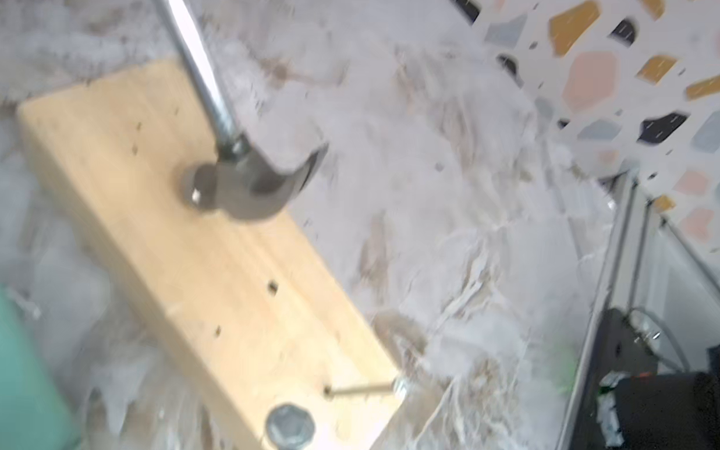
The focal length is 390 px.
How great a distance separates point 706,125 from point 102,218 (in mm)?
584

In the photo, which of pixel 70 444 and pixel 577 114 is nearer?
pixel 70 444

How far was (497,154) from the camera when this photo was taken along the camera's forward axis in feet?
1.358

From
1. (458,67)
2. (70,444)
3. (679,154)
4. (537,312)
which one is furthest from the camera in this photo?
(679,154)

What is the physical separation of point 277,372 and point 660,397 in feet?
0.971

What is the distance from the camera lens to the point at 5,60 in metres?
0.177

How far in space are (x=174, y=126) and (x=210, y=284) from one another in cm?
7.3

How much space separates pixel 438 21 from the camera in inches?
17.57

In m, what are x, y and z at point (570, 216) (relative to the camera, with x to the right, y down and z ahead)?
(0.206, -0.004, 0.449)

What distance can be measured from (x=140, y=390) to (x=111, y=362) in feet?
0.058

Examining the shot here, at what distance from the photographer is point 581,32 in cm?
50.2

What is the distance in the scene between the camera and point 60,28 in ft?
0.660

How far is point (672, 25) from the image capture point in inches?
18.55

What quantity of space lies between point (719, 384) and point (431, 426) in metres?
0.195

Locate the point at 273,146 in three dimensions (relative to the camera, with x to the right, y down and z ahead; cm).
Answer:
(-5.9, -4.7, 25.8)

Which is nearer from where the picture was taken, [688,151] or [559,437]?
[559,437]

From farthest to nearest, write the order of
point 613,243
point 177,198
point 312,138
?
1. point 613,243
2. point 312,138
3. point 177,198

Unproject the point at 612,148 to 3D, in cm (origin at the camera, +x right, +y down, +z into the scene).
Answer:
(29.1, -8.1, 54.6)

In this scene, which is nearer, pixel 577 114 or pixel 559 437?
pixel 559 437

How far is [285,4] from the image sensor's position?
31.9 centimetres

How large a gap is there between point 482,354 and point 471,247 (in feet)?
0.264

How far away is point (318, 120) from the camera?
0.956 ft

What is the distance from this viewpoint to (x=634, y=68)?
0.500 meters
